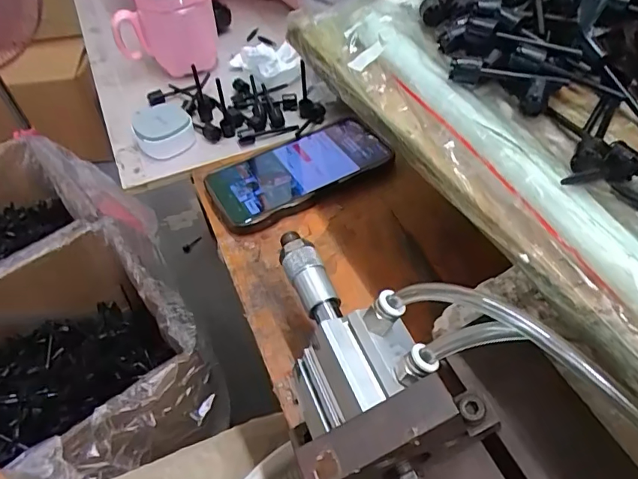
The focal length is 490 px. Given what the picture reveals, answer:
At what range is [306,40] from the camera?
35.2 cm

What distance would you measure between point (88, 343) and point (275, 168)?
57.0cm

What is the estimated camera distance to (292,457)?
0.452 m

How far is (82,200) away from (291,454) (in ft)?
1.958

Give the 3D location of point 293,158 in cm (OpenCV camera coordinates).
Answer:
(-2.4, -7.5, 44.8)

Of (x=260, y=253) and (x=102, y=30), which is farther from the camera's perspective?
(x=102, y=30)

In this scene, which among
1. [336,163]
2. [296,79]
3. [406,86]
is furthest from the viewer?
[296,79]

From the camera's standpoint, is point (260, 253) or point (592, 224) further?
point (260, 253)

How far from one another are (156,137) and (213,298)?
88.6 cm

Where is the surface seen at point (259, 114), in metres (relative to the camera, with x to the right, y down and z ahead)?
(-0.062, -0.129, 0.505)

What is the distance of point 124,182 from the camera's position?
47.1 cm

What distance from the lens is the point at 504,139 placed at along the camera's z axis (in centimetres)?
24.0

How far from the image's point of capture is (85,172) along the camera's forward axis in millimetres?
1047

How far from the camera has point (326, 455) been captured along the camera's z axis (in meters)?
0.207

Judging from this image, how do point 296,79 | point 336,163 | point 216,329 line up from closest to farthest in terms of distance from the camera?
point 336,163, point 296,79, point 216,329

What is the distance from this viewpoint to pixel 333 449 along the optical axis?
207mm

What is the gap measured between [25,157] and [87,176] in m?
0.124

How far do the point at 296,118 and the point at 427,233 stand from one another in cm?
19.5

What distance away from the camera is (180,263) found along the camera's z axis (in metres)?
1.328

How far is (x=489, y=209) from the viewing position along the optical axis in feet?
0.758

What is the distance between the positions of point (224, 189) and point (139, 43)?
0.258 m

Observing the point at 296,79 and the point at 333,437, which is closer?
the point at 333,437

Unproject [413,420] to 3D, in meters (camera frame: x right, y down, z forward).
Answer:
(0.039, 0.074, 0.203)
